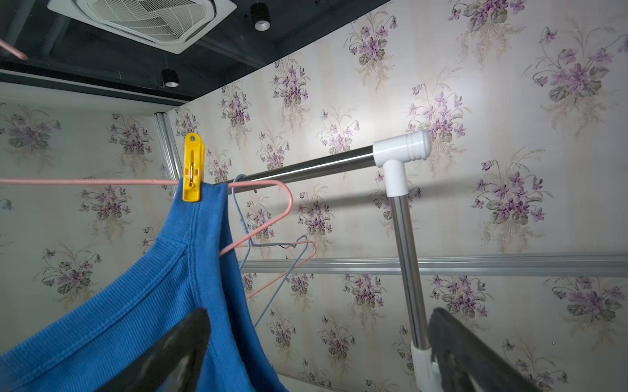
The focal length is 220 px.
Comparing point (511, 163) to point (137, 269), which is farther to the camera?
point (511, 163)

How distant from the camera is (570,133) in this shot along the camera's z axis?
0.384m

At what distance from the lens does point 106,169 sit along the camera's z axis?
67.7 centimetres

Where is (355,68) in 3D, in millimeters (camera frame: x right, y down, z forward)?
(97, -289, 540)

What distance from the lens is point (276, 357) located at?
2.651 ft

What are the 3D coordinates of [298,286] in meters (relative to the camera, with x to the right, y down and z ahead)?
(-0.058, 0.283, 0.722)

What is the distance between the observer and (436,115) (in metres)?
0.478

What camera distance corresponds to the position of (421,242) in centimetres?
53.5

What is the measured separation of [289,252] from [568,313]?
64.7 cm

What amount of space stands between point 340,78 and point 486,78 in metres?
0.306

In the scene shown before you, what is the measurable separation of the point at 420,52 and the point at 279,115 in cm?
38.4

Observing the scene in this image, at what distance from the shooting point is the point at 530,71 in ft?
1.298

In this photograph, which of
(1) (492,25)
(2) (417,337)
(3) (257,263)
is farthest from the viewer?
(3) (257,263)

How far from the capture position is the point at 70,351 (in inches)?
5.43

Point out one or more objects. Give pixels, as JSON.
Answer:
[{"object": "pink hanger", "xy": [102, 182]}]

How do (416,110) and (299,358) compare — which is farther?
(299,358)

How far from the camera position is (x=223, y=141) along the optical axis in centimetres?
74.9

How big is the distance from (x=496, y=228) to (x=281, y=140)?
568 millimetres
